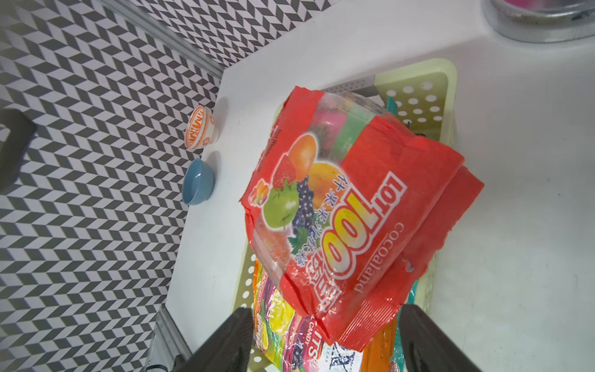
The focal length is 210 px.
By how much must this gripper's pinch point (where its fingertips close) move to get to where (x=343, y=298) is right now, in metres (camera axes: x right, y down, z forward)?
(0.013, 0.003, 0.021)

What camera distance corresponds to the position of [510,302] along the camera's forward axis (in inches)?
6.50

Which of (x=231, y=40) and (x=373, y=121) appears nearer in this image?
(x=373, y=121)

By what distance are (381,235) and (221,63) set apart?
73.6cm

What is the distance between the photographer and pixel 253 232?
174mm

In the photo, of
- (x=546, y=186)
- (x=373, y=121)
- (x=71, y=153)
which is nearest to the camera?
(x=373, y=121)

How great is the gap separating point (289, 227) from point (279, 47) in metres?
0.471

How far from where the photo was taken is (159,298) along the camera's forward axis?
0.624m

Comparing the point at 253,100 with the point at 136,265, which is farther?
the point at 136,265

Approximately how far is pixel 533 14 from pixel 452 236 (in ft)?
0.638

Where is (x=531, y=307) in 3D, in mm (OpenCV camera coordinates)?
(168, 81, 157)

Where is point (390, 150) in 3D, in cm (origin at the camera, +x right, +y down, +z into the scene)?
(4.5, -2.3, 11.7)

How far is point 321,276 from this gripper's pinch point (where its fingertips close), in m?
0.029

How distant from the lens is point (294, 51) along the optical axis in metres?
0.434

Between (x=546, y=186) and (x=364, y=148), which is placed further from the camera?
(x=546, y=186)

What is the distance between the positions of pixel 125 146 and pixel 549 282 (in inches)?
30.97

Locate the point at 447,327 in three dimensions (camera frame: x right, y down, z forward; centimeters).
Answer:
(12.1, 11.2, 18.6)

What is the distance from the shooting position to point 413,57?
0.261 metres

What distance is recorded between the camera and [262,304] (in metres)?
0.227

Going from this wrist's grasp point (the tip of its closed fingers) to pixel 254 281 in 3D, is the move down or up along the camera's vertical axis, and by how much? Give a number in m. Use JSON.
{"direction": "down", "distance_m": 0.051}

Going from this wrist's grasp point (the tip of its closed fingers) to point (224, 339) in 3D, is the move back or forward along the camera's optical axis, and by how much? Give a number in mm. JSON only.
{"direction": "back", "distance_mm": 25}

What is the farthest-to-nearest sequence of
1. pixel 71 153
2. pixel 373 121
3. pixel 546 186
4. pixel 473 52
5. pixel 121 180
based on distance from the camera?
1. pixel 121 180
2. pixel 71 153
3. pixel 473 52
4. pixel 546 186
5. pixel 373 121

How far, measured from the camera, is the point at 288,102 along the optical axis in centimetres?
19.0

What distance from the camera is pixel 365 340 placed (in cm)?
12.2

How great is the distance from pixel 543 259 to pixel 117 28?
848 millimetres

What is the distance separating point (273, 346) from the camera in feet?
0.681

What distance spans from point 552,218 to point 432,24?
23.6 centimetres
